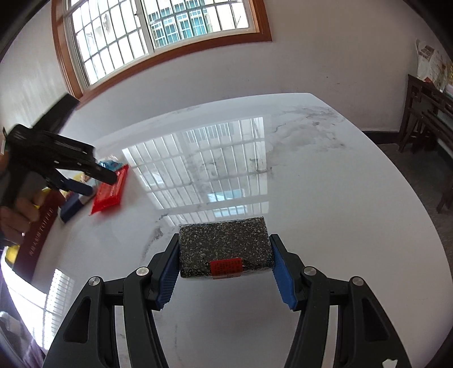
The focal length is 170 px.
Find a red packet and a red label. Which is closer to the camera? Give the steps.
Red packet: at (109, 192), depth ≈ 22.8 cm
Red label: at (226, 267), depth ≈ 8.8 cm
Depths: 8.8 < 22.8
Closer to the camera: red label
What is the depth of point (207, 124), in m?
0.360
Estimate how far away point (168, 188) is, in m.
0.225
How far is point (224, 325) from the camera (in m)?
0.101
